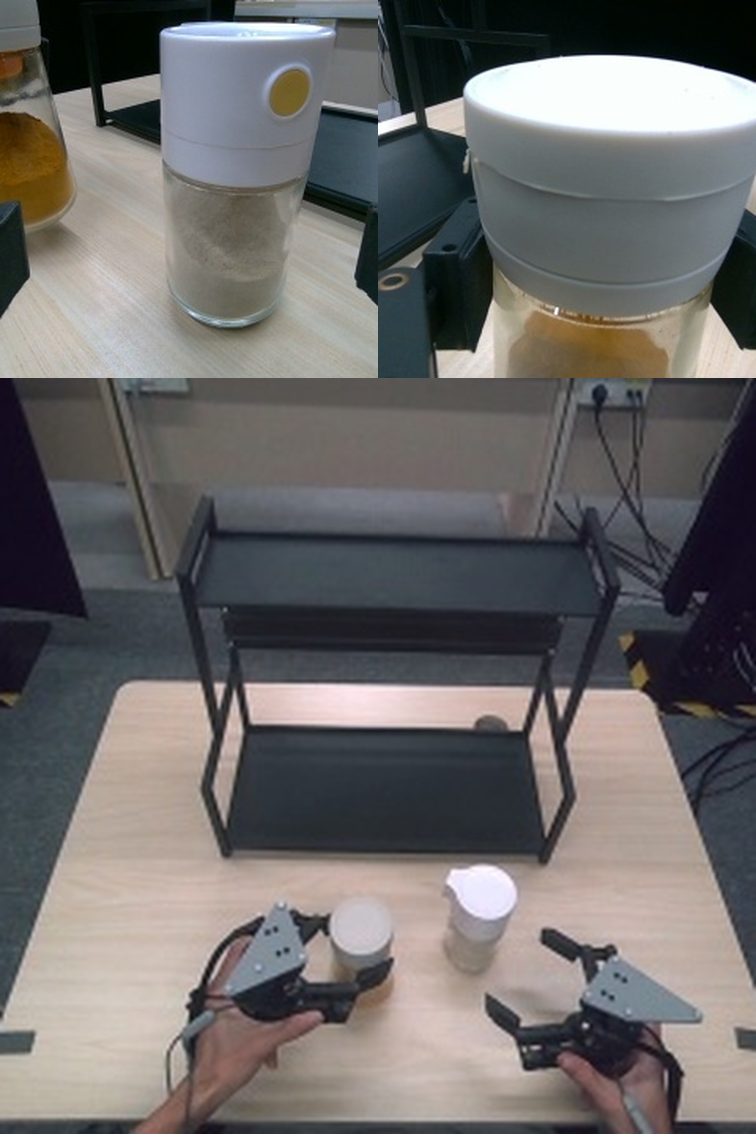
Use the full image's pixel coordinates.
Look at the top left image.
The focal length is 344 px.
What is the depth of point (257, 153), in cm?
12.0
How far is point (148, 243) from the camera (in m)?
0.237
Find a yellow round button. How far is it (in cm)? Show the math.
Location: (290, 93)
Opposite edges: (273, 109), (306, 77)
Apparent size = sqrt((306 - 273)^2 + (109 - 77)^2) = 46 px
Actual size ≈ 1.4 cm
Distance = focal length * actual size / apparent size = 344 * 1.4 / 46 = 10.5 cm
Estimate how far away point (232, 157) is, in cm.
12.1
